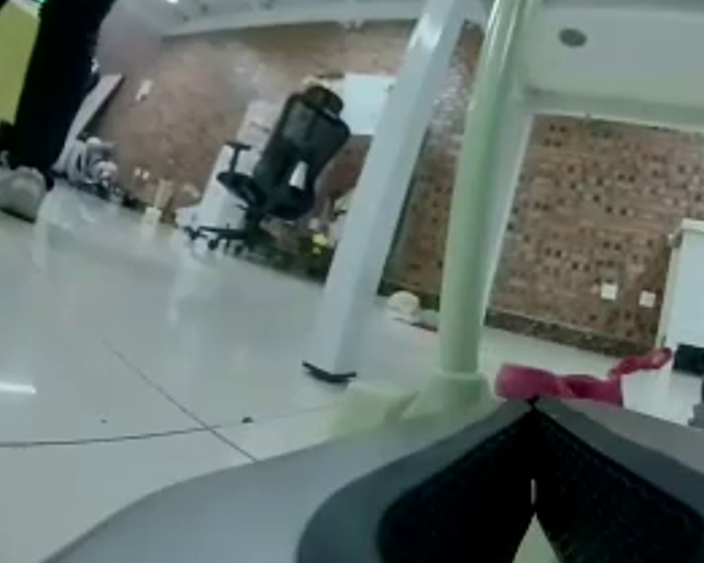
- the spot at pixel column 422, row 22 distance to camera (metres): 0.6
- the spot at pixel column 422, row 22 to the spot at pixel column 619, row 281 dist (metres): 2.2
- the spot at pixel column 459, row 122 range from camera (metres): 2.9
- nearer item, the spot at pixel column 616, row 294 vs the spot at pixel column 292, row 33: spot at pixel column 616, row 294
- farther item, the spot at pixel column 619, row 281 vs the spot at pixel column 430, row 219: spot at pixel column 430, row 219
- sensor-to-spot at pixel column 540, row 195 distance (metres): 2.5
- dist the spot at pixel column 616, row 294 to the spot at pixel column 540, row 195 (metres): 0.8
